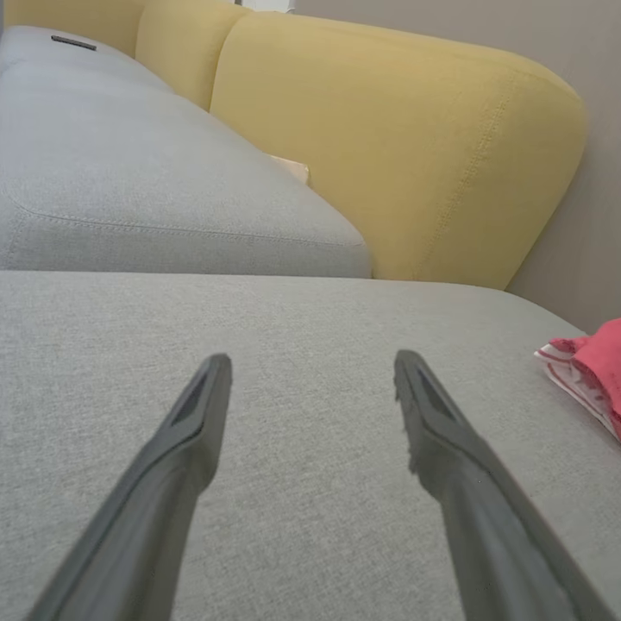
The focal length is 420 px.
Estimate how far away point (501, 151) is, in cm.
63.3
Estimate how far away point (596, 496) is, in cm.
25.7
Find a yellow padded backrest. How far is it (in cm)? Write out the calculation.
Pixel: (404, 147)
Endpoints: (372, 256), (413, 33)
Apparent size = √((413 - 372)² + (256 - 33)²) = 227 px
Actual size ≈ 42.7 cm
Depth = focal length × actual size / apparent size = 420 × 42.7 / 227 = 79.0 cm
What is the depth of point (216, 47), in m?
1.393
